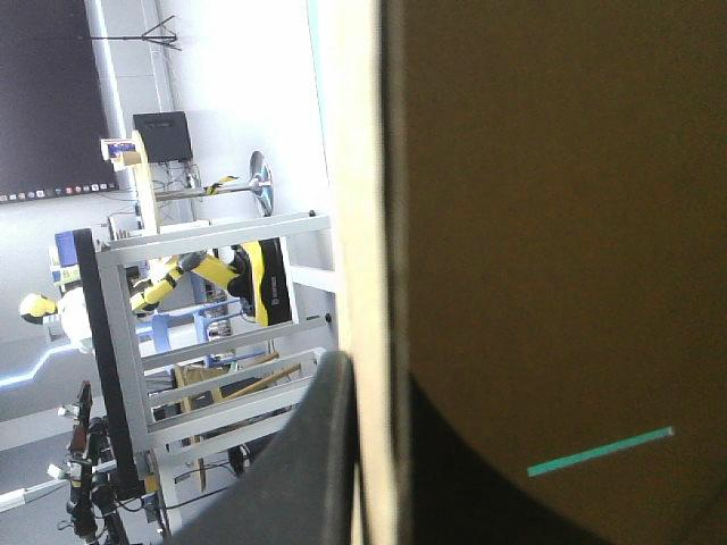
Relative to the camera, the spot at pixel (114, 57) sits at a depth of 149.7 inches.
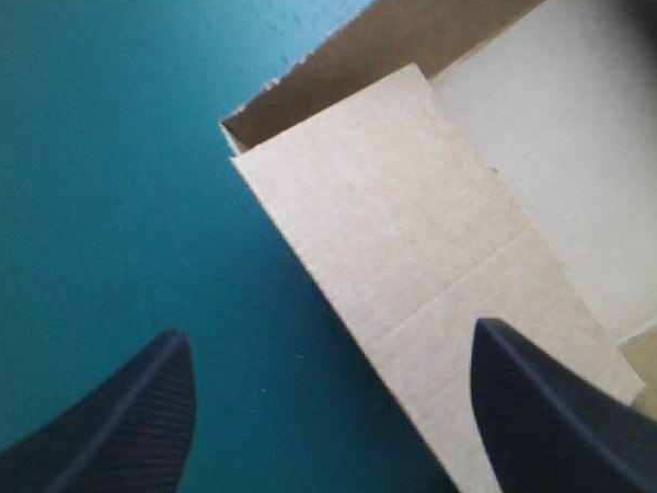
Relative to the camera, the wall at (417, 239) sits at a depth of 8.7 inches.
